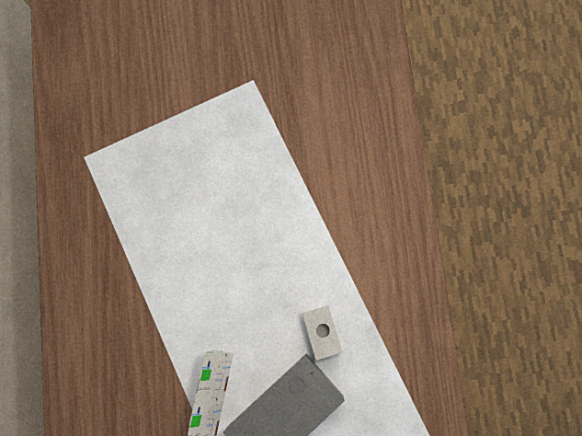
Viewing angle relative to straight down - 10°
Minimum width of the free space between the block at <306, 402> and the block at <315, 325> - 0.005 m
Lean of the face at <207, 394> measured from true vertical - 28°
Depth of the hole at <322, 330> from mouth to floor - 0.025 m
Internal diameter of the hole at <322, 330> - 0.019 m
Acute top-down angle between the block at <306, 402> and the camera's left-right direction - 41°
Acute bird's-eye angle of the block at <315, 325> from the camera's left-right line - 74°
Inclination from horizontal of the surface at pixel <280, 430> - 0°
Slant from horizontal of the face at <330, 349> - 0°
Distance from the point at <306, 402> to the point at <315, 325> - 0.101 m
